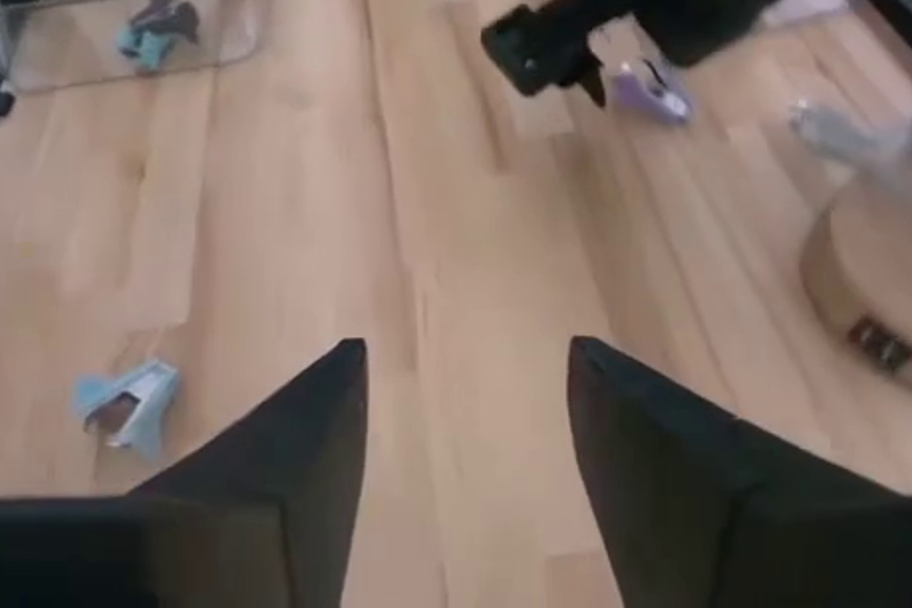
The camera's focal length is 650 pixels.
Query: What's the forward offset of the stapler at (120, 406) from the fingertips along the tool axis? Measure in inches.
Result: 8.4 inches forward.
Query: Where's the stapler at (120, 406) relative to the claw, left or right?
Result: left
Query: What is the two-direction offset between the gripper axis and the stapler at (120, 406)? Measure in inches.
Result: 6.9 inches left and 6.0 inches down.
